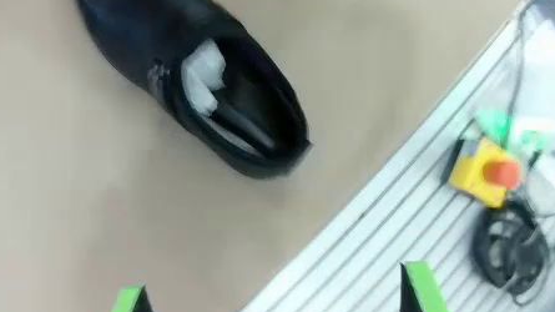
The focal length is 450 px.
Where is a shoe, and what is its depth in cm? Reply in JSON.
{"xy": [171, 40], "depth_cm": 30.3}
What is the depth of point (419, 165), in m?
0.600
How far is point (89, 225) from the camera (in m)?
0.371
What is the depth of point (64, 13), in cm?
35.3
